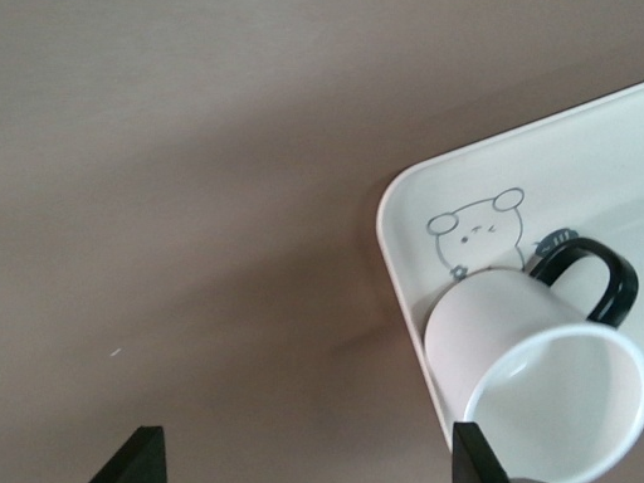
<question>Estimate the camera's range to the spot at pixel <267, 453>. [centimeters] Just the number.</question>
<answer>32.1</answer>
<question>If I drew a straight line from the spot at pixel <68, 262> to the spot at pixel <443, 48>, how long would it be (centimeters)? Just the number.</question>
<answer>23.4</answer>
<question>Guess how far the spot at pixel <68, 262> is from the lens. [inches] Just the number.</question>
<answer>10.8</answer>
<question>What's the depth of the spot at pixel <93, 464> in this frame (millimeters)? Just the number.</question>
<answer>313</answer>
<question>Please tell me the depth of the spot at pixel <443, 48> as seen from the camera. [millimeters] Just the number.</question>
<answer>257</answer>
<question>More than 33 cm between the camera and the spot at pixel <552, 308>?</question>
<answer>no</answer>
